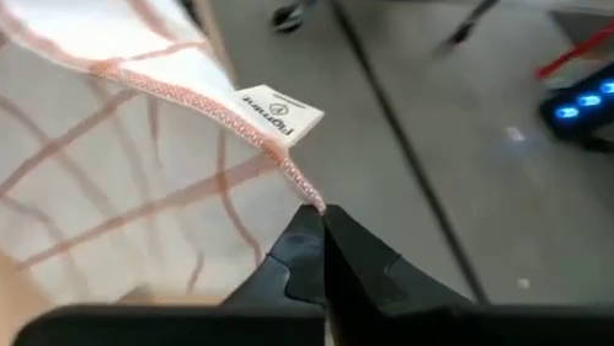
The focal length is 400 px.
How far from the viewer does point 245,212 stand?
3.66 inches

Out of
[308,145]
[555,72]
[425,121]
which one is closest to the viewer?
[308,145]

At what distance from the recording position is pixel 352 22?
1984mm

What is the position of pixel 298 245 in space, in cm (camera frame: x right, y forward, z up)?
(-0.2, 7.9, -1.4)

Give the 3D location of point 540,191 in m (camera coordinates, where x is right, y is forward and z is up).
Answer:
(1.188, 2.102, -0.093)

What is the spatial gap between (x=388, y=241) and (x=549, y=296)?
838 mm

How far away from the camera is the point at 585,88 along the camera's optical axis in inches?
87.84

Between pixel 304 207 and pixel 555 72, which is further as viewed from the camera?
pixel 555 72

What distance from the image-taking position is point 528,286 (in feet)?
5.793

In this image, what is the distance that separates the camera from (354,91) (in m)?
1.783

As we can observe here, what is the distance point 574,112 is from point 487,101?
498 mm

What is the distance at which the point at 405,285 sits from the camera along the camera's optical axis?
66mm

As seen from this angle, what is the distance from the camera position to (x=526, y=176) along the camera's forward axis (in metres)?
2.100

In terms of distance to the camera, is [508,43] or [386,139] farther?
[508,43]

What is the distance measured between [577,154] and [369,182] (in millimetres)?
1583

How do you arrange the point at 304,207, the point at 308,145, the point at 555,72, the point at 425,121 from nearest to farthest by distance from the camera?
the point at 304,207 < the point at 308,145 < the point at 425,121 < the point at 555,72

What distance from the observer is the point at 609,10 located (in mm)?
3805

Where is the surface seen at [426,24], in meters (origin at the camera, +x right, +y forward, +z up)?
(0.678, 2.291, 0.851)

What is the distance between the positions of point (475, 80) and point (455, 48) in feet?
0.723

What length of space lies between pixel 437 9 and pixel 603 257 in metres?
1.607

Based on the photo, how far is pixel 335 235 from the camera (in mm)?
86

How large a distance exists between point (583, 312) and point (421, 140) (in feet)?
6.177

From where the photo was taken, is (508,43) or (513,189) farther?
(508,43)
